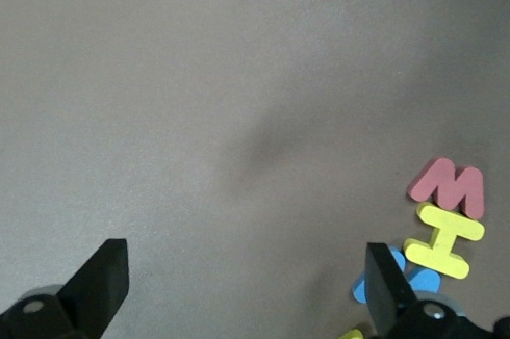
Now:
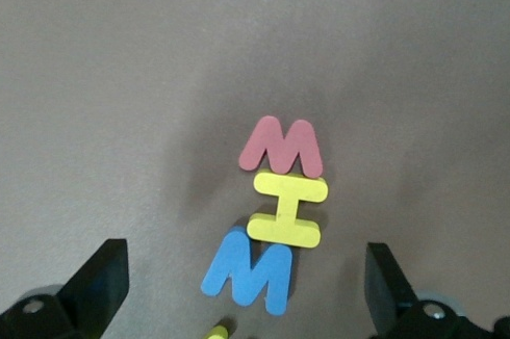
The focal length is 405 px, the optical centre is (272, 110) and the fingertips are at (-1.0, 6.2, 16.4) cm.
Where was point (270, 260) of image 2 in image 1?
[420, 282]
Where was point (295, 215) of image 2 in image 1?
[451, 248]
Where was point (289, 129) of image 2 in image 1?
[461, 173]
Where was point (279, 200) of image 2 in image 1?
[440, 232]
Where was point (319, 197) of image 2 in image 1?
[475, 236]
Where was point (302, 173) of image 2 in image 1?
[463, 213]
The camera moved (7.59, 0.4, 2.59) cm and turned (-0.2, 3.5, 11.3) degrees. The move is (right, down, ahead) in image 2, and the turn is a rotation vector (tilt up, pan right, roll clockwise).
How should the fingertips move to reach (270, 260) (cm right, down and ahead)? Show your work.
Match in image 1: (420, 282)
Lens distortion: small
Corrected for the turn = (420, 282) rotated by (0.2, -3.5, -11.3) degrees = (422, 247)
Parallax in x = 422 − 270 = 152 px
Pixels from centre = 422 − 272 = 150 px
Depth = (focal length × move right − pixels from centre × move ahead) ÷ parallax = (405 × 7.59 − 150 × 2.59) ÷ 152 = (3073.95 − 388.5) ÷ 152 = 2685.45 ÷ 152 = 17.7 cm
Right of the camera = (x − centre x) × depth ÷ focal length = (270 − 272) × 17.7 ÷ 405 = -0.1 cm
Down from the camera = (y − centre y) × depth ÷ focal length = (260 − 110) × 17.7 ÷ 405 = 6.6 cm
Offset = (right, down, depth) − fingertips = (-0.1, 6.6, 17.7) − (-1.0, 6.2, 16.4) = (0.9, 0.4, 1.3) cm
Would the fingertips close on that exact spot? maybe
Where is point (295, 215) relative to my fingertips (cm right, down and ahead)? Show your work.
Match in image 1: (451, 248)
Lens distortion: small
Corrected for the turn = (451, 248) rotated by (0.2, -3.5, -11.3) degrees = (445, 209)
Parallax in x = 445 − 295 = 150 px
Pixels from centre = 445 − 272 = 173 px
Depth = (focal length × move right − pixels from centre × move ahead) ÷ parallax = (405 × 7.59 − 173 × 2.59) ÷ 150 = (3073.95 − 448.07) ÷ 150 = 2625.88 ÷ 150 = 17.5 cm
Right of the camera = (x − centre x) × depth ÷ focal length = (295 − 272) × 17.5 ÷ 405 = 1.0 cm
Down from the camera = (y − centre y) × depth ÷ focal length = (215 − 110) × 17.5 ÷ 405 = 4.5 cm
Offset = (right, down, depth) − fingertips = (1.0, 4.5, 17.5) − (-1.0, 6.2, 16.4) = (2.0, -1.7, 1.1) cm
Would the fingertips close on that exact spot? maybe
